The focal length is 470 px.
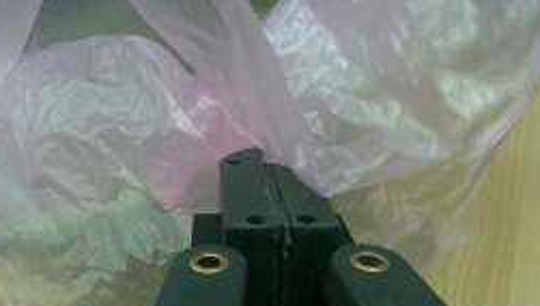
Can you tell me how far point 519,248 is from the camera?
314 millimetres

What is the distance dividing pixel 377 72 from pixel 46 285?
0.401 ft

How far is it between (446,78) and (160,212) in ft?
0.299

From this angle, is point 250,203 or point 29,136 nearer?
point 250,203

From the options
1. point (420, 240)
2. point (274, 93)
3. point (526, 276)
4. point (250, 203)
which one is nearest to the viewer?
point (250, 203)

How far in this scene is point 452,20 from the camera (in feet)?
0.442

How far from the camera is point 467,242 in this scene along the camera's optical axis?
1.072 feet

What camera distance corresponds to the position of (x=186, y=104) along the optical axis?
0.149 meters

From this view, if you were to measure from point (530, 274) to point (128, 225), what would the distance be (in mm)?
262

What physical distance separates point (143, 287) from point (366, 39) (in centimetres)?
10.2

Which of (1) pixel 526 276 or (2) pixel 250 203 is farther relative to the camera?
(1) pixel 526 276

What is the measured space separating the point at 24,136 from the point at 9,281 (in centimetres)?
4.8

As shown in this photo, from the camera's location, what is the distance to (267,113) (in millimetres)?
133

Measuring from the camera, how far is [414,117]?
13.5cm

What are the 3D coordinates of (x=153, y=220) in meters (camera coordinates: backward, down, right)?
(-0.142, 0.021, -0.036)

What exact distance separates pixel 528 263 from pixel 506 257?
12mm

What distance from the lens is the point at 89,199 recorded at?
0.461ft

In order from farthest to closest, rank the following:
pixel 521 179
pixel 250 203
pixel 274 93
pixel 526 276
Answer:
1. pixel 521 179
2. pixel 526 276
3. pixel 274 93
4. pixel 250 203

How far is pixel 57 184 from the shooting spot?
0.457 ft

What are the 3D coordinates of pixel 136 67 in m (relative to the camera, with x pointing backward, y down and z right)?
(-0.152, -0.028, -0.044)

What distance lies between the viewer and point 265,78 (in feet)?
0.420

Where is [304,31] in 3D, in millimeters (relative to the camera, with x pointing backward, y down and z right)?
(-152, -38, 10)

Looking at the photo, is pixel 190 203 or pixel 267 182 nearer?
pixel 267 182
